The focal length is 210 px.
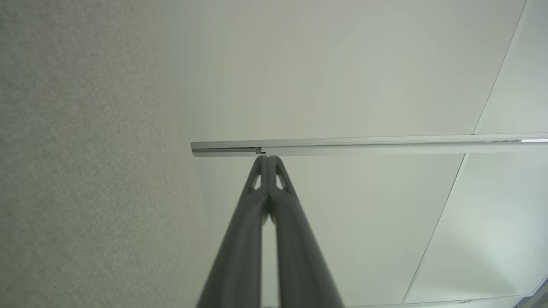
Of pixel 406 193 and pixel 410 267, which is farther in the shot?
pixel 410 267

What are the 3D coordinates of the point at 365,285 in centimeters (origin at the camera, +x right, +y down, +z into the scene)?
(45.4, 69.1, 101.1)

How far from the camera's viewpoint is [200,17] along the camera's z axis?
0.578 metres

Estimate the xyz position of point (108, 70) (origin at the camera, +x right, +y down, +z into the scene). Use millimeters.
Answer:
(-164, -75, 202)

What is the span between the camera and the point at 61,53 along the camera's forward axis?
0.155 metres

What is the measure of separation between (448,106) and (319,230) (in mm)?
666

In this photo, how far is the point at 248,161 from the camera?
772mm

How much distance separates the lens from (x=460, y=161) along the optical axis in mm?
771

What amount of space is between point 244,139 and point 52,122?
1.934 feet

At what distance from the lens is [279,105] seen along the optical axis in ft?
2.239

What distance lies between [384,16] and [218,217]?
0.920 m

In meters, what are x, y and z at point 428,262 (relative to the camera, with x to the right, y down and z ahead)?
(0.734, 0.556, 0.961)

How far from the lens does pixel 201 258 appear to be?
16.15 inches

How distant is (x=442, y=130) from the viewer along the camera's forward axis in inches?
28.20

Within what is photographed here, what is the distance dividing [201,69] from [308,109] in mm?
356

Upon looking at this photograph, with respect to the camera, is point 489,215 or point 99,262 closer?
point 99,262

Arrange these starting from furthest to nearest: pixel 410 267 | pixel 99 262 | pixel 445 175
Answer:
pixel 410 267 > pixel 445 175 > pixel 99 262

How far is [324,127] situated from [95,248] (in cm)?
64.8

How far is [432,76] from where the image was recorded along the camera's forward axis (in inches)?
25.24

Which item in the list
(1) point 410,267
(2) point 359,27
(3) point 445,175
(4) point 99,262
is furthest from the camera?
(1) point 410,267

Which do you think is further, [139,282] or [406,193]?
[406,193]

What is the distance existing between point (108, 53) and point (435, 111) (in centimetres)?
85.6

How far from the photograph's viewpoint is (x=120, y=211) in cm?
20.9
